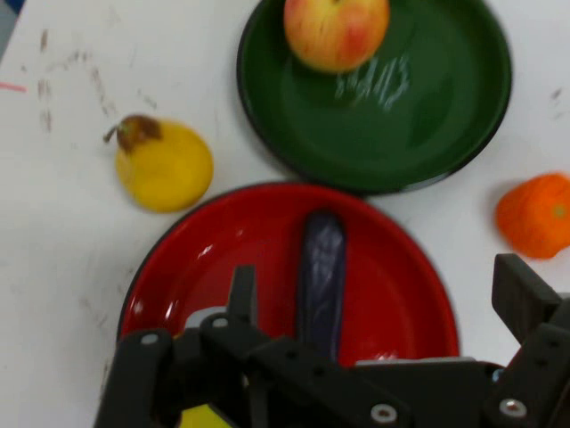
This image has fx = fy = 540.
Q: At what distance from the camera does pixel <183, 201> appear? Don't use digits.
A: four hundred fifteen millimetres
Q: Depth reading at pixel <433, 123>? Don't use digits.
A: four hundred fifty millimetres
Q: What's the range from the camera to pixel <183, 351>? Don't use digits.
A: one hundred thirty-four millimetres
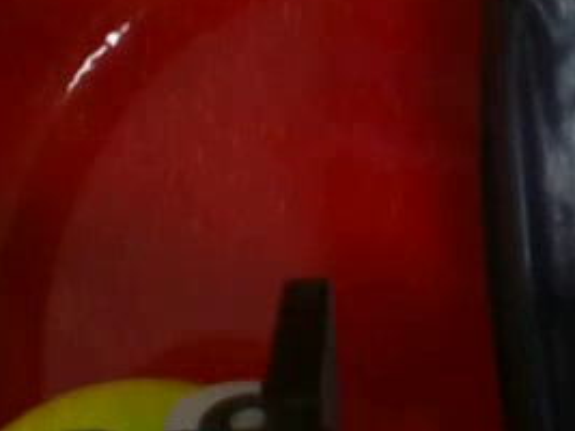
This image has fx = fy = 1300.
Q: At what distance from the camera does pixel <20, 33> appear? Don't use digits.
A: two hundred fifty-six millimetres
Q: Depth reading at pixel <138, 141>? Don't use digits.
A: two hundred sixty-five millimetres
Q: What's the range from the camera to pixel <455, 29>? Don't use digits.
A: two hundred fifty-eight millimetres
